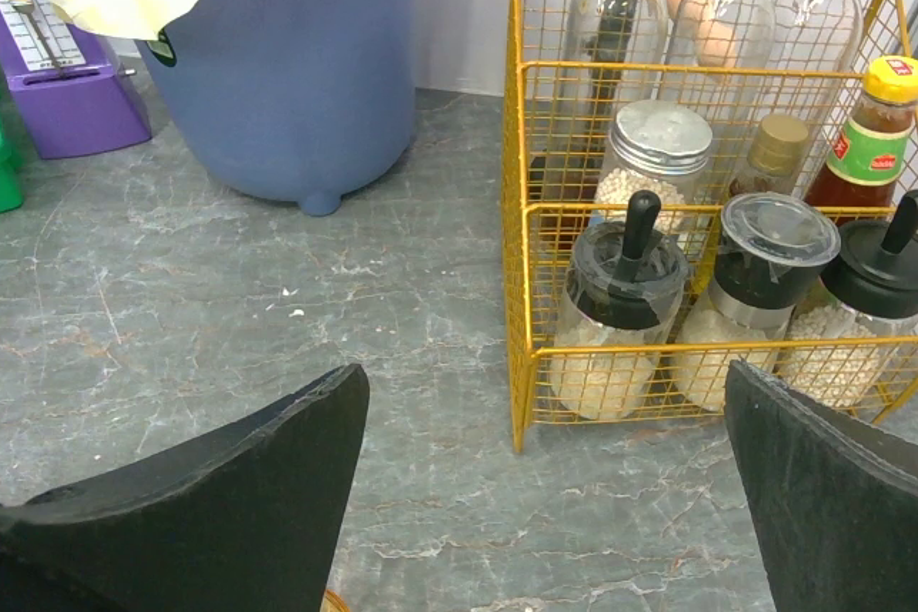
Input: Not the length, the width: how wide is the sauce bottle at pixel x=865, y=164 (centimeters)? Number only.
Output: 4
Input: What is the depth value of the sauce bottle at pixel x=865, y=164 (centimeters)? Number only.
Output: 36
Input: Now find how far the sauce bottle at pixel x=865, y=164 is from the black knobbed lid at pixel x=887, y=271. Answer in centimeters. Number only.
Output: 7
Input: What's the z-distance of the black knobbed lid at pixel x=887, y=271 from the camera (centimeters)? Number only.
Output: 34
